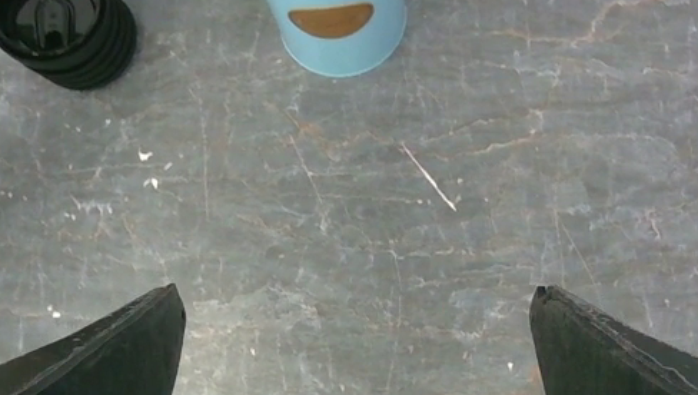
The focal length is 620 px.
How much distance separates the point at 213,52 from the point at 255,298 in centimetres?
21.1

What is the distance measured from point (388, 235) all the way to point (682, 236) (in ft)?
0.716

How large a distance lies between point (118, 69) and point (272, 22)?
133 millimetres

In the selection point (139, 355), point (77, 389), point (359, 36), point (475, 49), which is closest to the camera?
point (77, 389)

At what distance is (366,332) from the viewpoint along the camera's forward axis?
0.458m

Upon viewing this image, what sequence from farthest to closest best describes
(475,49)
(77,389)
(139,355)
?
1. (475,49)
2. (139,355)
3. (77,389)

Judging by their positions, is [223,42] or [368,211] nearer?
[368,211]

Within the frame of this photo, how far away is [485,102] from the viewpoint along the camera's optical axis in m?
0.492

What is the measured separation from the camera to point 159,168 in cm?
50.9

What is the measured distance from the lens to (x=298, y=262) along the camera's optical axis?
47.7cm

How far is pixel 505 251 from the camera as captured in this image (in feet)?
1.515

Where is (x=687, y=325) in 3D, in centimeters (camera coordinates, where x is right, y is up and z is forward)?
(24.4, -9.2, 43.4)

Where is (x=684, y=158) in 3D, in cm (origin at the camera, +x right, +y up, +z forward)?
(25.5, 3.0, 46.4)

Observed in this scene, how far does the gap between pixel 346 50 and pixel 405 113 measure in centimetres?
6.9

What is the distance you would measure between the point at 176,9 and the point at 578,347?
0.506 metres

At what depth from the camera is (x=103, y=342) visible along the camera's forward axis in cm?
10.5

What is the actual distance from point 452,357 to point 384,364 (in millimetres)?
51

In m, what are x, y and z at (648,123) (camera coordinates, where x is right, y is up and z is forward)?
(0.231, 0.056, 0.474)

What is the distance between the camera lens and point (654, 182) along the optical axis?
0.462 m

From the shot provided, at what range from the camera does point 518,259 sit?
45.9cm

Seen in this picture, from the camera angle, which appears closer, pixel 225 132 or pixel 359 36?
pixel 359 36

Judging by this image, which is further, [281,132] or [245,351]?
[281,132]

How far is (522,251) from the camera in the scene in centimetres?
46.0
